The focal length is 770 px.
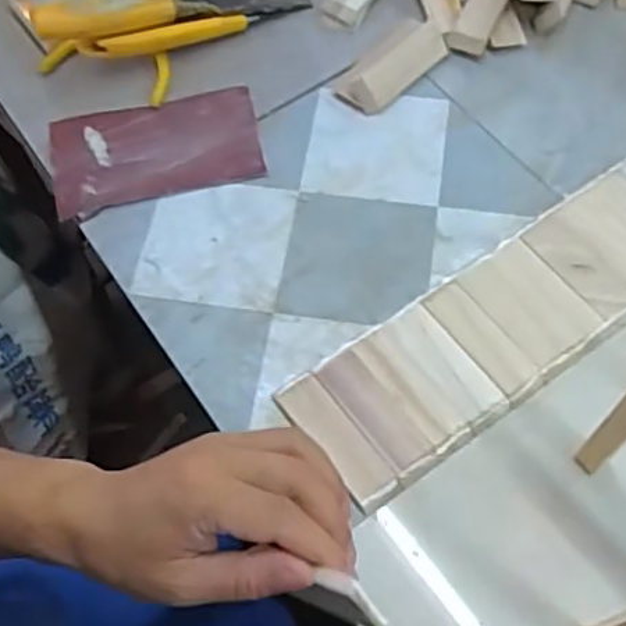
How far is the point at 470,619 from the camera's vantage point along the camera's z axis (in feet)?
1.481

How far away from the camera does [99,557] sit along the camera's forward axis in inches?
15.11

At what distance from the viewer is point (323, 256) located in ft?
1.824

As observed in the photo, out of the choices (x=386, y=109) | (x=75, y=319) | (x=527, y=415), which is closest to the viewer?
(x=527, y=415)

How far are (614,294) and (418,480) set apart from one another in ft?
0.612

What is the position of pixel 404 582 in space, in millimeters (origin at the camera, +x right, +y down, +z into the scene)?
(54, 158, 457)

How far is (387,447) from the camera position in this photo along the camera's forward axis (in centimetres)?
48.0

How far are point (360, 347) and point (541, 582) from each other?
179 mm

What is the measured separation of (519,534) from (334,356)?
0.519ft

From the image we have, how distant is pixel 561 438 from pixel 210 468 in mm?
230

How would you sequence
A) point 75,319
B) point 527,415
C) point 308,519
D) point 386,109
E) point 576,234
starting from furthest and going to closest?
point 75,319
point 386,109
point 576,234
point 527,415
point 308,519

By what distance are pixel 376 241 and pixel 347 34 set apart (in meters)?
0.204

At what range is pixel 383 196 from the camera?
580 millimetres

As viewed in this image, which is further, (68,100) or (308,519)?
(68,100)

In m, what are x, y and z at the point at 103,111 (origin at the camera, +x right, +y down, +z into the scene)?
(-0.169, -0.162, 0.621)

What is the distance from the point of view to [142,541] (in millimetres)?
371

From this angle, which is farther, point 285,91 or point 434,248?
point 285,91

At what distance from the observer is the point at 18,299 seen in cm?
91.6

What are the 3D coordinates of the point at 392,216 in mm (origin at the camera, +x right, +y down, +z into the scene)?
(59, -71, 570)

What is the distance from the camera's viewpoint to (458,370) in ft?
1.650

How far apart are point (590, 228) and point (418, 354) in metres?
0.160

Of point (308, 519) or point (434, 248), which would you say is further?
point (434, 248)

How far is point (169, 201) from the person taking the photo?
58.0 cm
